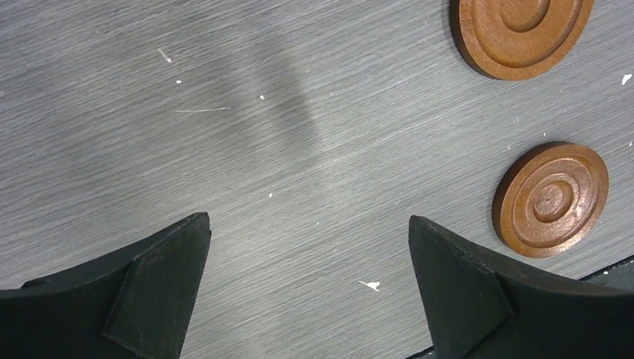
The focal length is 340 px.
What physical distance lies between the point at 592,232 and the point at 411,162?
218mm

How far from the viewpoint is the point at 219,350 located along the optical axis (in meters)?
0.29

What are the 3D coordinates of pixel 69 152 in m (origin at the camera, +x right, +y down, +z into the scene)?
(-0.166, -0.018, 0.224)

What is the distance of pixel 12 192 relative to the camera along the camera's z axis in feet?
0.74

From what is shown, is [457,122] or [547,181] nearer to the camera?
[457,122]

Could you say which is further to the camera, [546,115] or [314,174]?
[546,115]

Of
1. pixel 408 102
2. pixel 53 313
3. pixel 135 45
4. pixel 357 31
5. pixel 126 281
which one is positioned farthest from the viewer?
pixel 408 102

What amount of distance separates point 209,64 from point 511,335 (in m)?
0.22

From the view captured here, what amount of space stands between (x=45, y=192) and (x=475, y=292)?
268 millimetres

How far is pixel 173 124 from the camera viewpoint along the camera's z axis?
0.23 meters

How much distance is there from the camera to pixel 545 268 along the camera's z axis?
0.34 meters

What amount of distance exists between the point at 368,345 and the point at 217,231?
186 mm

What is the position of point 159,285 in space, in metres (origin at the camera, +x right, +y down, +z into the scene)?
(-0.047, 0.032, 0.100)

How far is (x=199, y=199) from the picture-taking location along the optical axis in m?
0.25

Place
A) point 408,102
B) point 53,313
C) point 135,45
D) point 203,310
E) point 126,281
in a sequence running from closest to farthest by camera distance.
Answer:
point 53,313, point 126,281, point 135,45, point 408,102, point 203,310

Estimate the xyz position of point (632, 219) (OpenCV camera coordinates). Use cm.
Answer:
(31.9, 4.0, 34.2)

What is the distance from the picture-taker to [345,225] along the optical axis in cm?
28.1

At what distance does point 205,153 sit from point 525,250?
0.29m

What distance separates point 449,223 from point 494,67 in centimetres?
13.3

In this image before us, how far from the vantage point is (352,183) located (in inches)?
10.68

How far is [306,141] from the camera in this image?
25.3 centimetres

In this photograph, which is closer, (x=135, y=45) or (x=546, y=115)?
(x=135, y=45)

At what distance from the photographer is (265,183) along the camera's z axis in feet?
0.84
